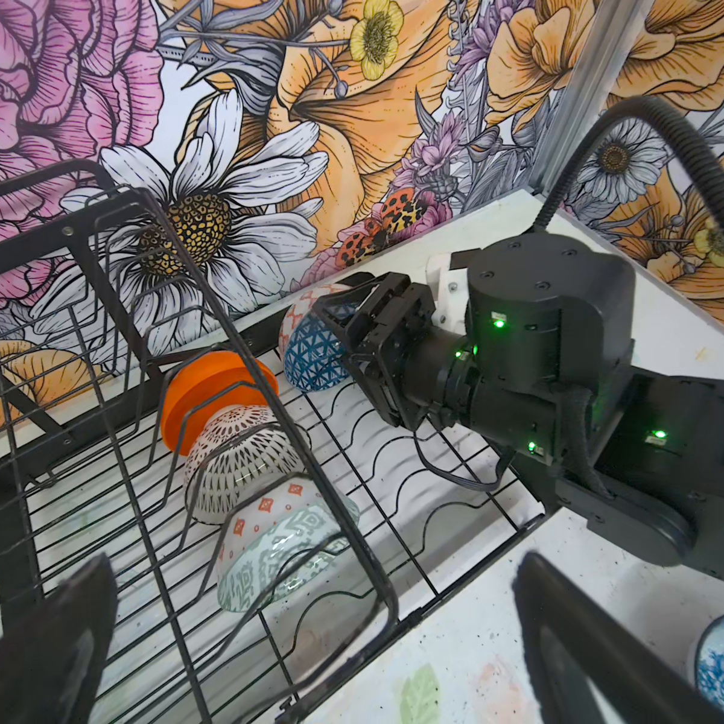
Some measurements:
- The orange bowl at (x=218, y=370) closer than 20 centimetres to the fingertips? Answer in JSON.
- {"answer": false}
